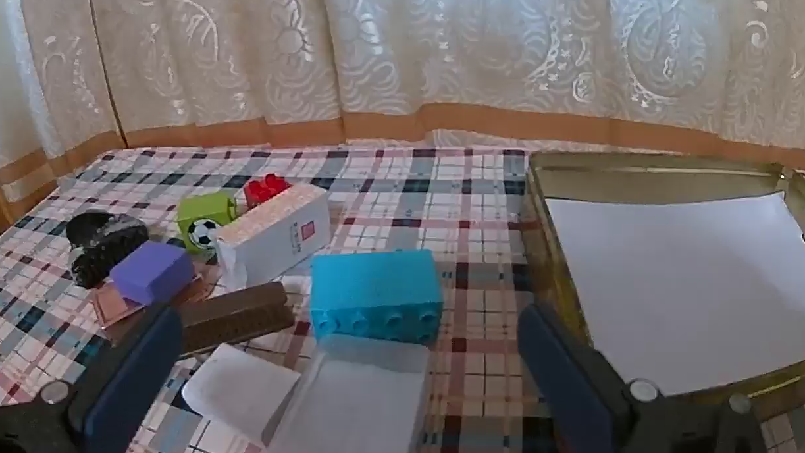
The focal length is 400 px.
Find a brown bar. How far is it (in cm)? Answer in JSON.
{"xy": [234, 320], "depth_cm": 19.7}
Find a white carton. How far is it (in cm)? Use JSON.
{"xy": [274, 237], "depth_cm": 23.7}
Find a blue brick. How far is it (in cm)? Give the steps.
Location: (376, 293)
Endpoints: (309, 297), (442, 297)
Size in the image = 442 - 309 = 133 px
Actual size ≈ 6.4 cm
Depth = focal length * actual size / size in the image = 400 * 6.4 / 133 = 19.2 cm
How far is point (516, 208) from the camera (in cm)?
29.2
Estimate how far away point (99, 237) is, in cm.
26.4
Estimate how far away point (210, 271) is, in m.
0.262
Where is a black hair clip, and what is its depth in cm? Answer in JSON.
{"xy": [104, 245], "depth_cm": 25.8}
